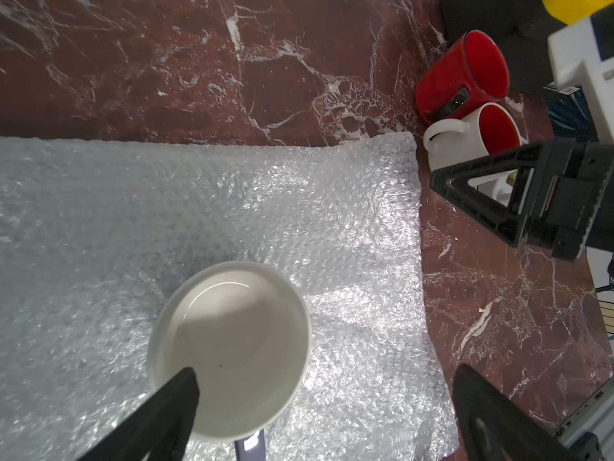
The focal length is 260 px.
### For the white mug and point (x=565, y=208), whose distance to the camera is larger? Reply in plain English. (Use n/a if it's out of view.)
It's the white mug.

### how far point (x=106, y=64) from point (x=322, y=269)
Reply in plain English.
Estimated: 254 millimeters.

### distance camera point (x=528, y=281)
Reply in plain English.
About 402 millimeters from the camera.

